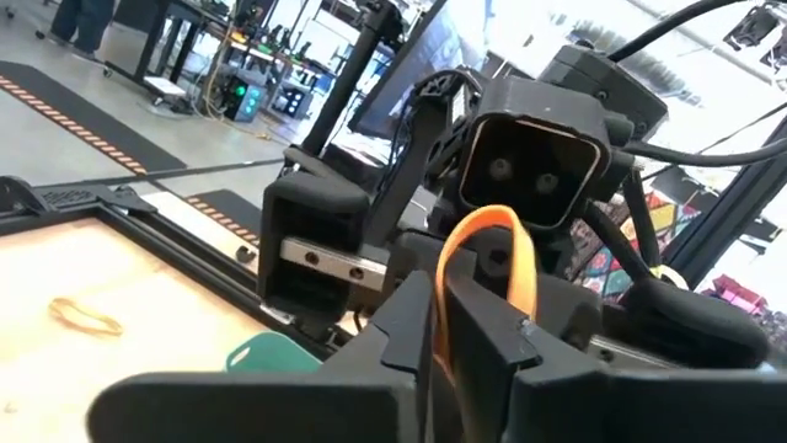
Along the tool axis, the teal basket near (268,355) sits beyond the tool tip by 295 mm.
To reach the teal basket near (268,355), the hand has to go left.
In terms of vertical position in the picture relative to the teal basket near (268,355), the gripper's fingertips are further up.
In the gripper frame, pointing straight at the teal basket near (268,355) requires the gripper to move down.
